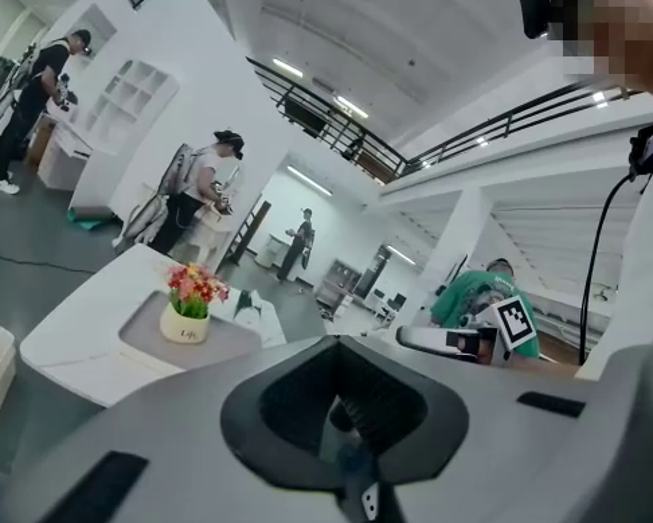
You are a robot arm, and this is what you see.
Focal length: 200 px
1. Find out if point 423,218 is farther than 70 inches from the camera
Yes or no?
Yes
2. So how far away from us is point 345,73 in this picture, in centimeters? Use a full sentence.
The depth of point 345,73 is 463 centimeters.
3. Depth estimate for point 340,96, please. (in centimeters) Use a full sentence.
Point 340,96 sits 533 centimeters from the camera.
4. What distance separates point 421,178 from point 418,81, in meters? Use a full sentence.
The distance of point 421,178 from point 418,81 is about 3.71 meters.
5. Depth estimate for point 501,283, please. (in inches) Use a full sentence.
From where the picture was taken, point 501,283 is about 32 inches away.
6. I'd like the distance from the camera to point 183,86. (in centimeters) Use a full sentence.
The distance from the camera to point 183,86 is 168 centimeters.
